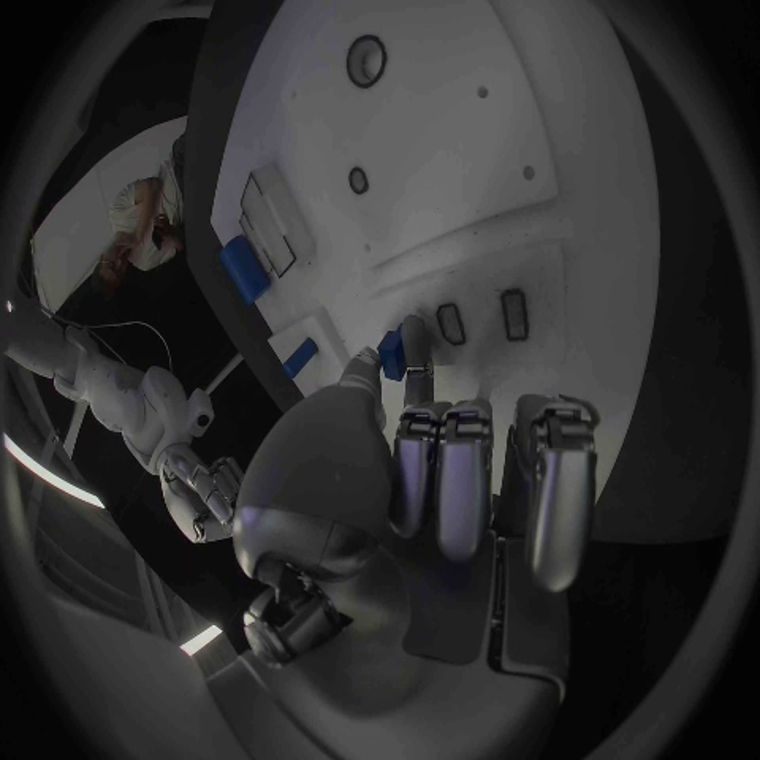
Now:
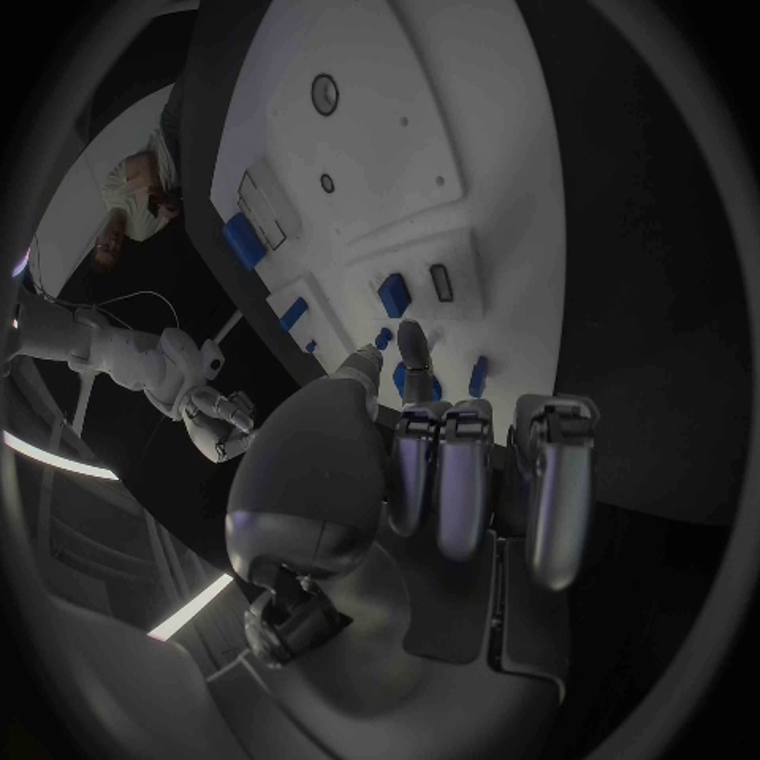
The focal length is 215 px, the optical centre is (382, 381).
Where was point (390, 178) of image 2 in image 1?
[455, 166]
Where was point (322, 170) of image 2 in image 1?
[352, 162]
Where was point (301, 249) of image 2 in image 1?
[313, 278]
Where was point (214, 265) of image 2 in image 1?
[215, 301]
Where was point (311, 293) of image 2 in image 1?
[322, 333]
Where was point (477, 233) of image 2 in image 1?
[569, 248]
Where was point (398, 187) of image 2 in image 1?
[466, 179]
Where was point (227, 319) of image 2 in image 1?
[228, 361]
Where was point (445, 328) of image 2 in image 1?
[504, 376]
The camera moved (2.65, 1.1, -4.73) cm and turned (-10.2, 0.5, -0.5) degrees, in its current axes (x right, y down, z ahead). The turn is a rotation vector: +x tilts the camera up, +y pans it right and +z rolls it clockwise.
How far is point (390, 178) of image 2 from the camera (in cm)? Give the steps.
Match in image 1: (455, 166)
Lens distortion: too large to triangulate
Depth by eye ≈ 10.4 cm
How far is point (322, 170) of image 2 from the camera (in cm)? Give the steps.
Match in image 1: (352, 162)
Lens distortion: too large to triangulate
Depth by eye ≈ 12.0 cm
